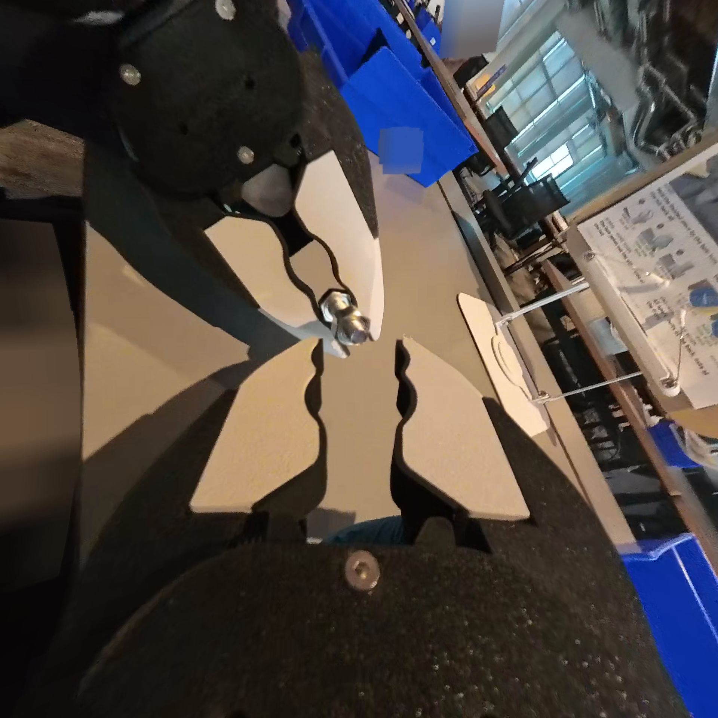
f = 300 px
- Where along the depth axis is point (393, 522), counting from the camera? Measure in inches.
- 7.2 inches.
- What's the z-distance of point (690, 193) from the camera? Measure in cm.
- 38.0 centimetres.
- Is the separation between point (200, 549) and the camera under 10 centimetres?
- Yes.
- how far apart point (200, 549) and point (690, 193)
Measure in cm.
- 60.4 centimetres.
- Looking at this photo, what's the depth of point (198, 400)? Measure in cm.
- 15.0 centimetres.
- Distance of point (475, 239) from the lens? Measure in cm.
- 70.7 centimetres.
